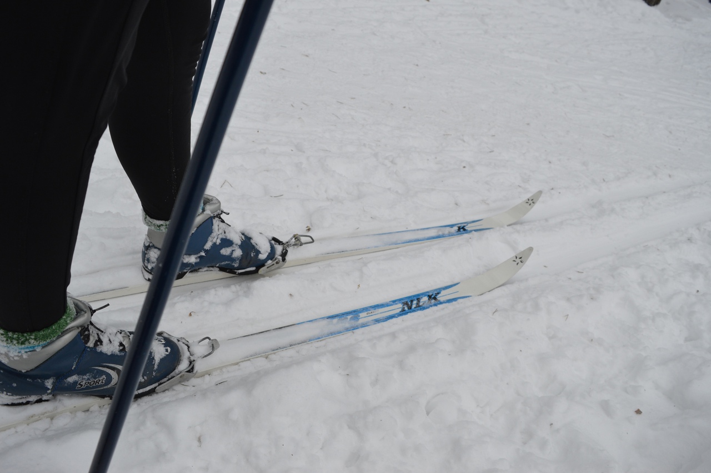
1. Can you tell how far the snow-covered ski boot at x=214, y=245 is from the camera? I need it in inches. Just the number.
41.6
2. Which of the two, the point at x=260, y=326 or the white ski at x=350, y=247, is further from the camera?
white ski at x=350, y=247
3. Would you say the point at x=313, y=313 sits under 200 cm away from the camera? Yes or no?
yes
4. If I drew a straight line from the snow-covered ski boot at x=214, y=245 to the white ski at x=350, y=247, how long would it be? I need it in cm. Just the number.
34.5
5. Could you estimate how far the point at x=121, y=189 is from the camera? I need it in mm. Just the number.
1289
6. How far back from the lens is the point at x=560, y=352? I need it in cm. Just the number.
107.0
